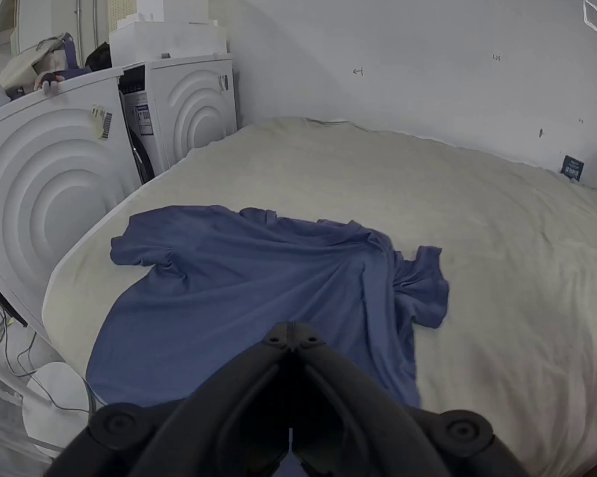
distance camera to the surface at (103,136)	50.2 centimeters
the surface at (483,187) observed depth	57.9 centimeters
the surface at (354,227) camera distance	38.6 centimeters
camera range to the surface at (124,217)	46.3 centimeters
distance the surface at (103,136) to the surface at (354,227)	68.0 centimeters
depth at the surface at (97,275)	33.9 centimeters
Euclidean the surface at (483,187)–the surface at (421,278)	47.6 centimeters
